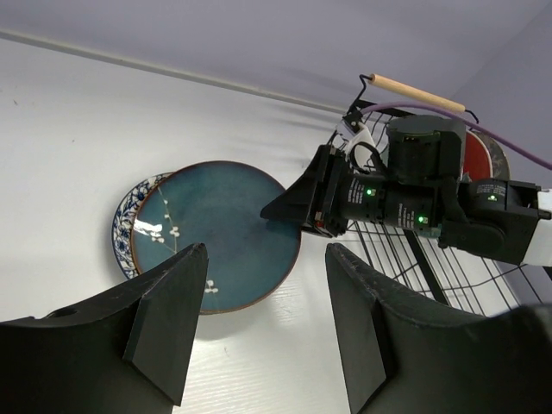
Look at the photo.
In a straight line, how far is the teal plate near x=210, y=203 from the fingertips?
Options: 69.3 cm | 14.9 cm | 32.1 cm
32.1 cm
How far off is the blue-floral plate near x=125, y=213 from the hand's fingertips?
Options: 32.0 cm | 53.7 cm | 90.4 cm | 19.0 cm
32.0 cm
